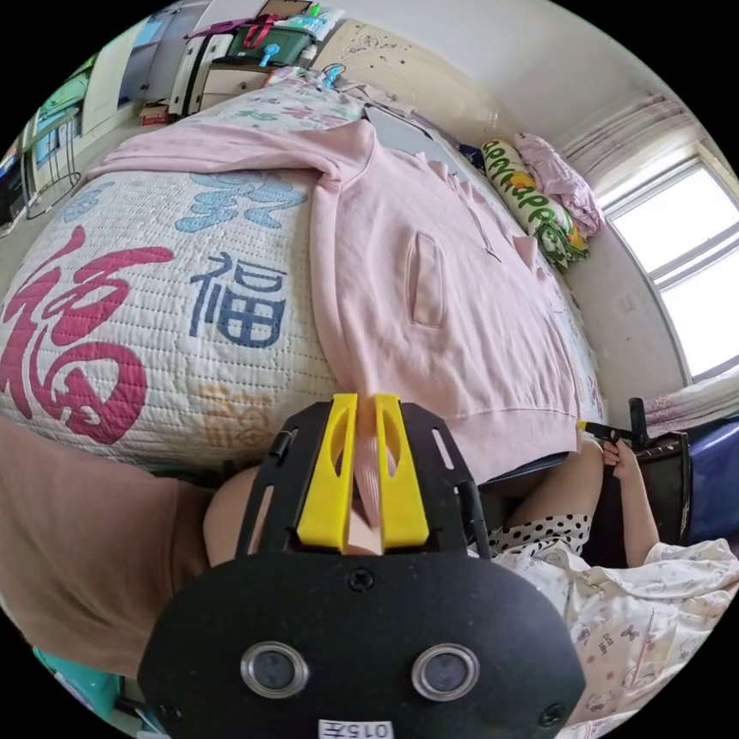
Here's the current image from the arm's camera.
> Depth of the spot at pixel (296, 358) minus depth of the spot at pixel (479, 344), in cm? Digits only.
-16.8
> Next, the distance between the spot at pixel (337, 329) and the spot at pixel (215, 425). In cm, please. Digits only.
19.4
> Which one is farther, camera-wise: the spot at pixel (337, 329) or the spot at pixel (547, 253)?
spot at pixel (547, 253)
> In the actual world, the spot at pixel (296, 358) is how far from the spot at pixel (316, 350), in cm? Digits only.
2.8
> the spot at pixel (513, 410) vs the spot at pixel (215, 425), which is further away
spot at pixel (513, 410)
